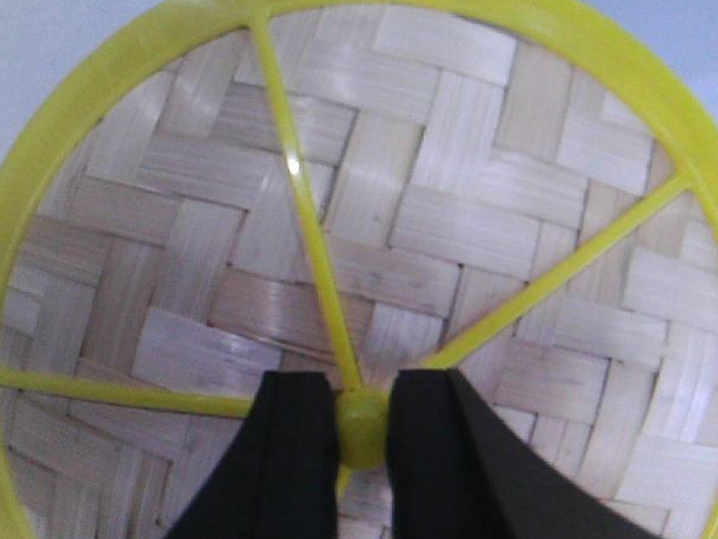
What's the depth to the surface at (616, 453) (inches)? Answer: 5.7in
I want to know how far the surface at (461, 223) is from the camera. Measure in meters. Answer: 0.147m
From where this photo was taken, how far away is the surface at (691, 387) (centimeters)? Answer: 14.9cm
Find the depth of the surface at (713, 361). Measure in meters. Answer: 0.153m
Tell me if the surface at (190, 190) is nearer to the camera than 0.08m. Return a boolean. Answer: false
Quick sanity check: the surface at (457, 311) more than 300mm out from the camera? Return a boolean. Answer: false
